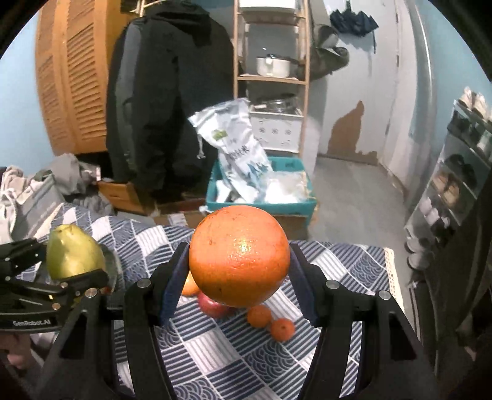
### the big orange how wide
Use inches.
roughly 2.2 inches

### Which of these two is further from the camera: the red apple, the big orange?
the red apple

